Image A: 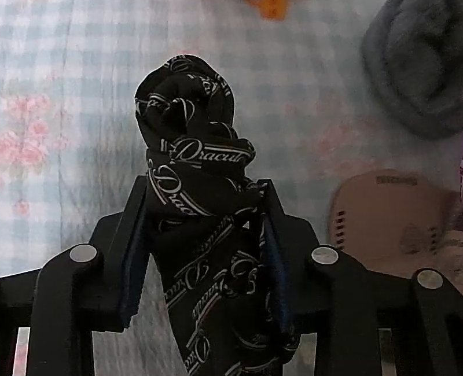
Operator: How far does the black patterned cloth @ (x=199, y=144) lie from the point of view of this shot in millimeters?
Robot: 109 millimetres
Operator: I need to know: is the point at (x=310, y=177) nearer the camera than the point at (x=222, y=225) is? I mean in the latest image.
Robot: no
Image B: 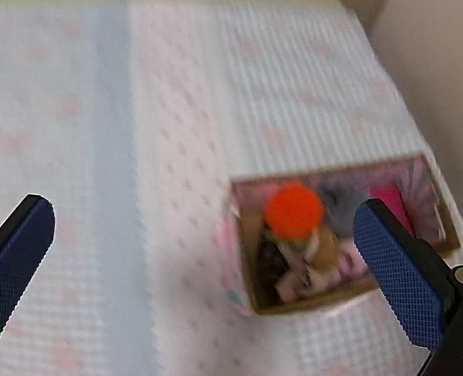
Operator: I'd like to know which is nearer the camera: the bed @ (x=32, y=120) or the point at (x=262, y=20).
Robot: the bed @ (x=32, y=120)
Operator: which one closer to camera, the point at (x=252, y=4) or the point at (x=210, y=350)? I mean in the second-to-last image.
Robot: the point at (x=210, y=350)
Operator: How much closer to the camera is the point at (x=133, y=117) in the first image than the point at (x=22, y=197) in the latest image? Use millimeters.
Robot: 317 millimetres
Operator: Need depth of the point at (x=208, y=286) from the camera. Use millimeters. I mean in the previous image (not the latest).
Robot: 102 millimetres
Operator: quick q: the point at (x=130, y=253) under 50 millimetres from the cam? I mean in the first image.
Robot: no
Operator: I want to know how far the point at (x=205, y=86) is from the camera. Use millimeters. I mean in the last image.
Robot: 625 millimetres
